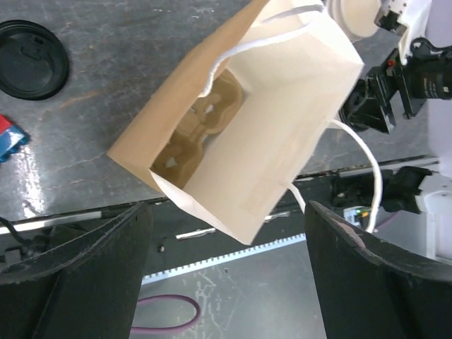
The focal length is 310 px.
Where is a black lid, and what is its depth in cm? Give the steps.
Position in the image: (22, 56)
Edge pixels: (3, 91), (45, 28)
Apparent size = √((45 - 3)² + (91 - 28)²) = 76 px
True size ≈ 9.3 cm
Distance = focal length × true size / apparent size = 310 × 9.3 / 76 = 37.9 cm
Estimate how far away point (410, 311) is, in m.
0.061
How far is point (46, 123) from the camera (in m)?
0.412
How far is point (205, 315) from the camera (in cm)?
53.8
